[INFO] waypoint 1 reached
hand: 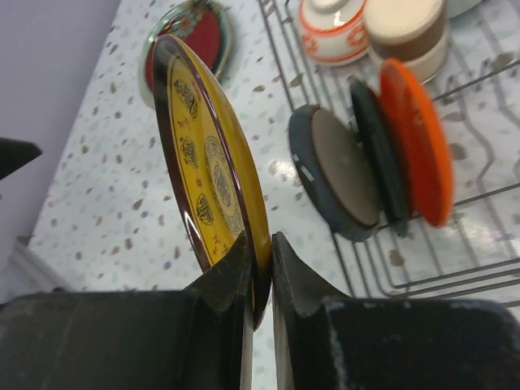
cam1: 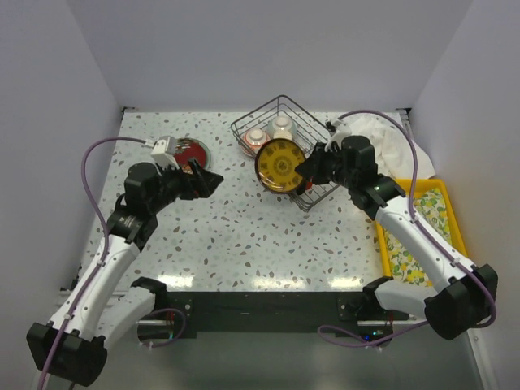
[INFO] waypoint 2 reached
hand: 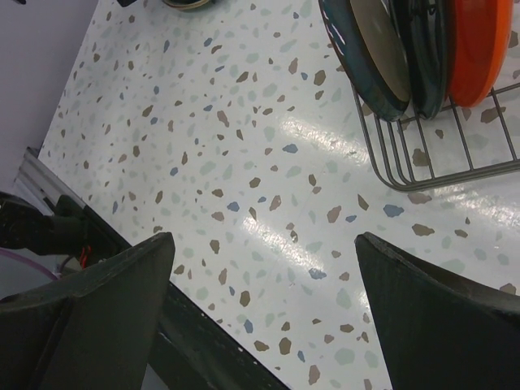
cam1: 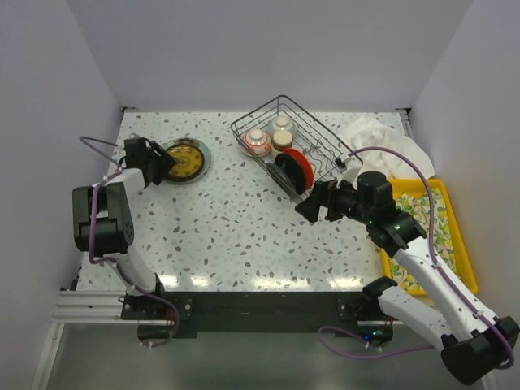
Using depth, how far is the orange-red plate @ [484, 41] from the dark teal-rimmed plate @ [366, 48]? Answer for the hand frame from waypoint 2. 0.072m
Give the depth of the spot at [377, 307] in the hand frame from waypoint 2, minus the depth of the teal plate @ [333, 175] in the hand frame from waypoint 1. -0.139m
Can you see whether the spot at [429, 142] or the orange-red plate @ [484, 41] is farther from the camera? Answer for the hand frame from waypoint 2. the spot at [429, 142]
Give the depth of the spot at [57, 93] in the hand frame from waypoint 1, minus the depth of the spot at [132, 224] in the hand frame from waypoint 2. 0.158m
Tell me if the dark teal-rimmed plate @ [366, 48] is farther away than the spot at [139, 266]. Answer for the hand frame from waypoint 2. yes
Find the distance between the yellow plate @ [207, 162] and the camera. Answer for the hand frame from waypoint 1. 0.197m
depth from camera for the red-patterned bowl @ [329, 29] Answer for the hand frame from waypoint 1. 0.347m
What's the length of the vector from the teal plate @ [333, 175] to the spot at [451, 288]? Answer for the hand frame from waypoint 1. 0.174m
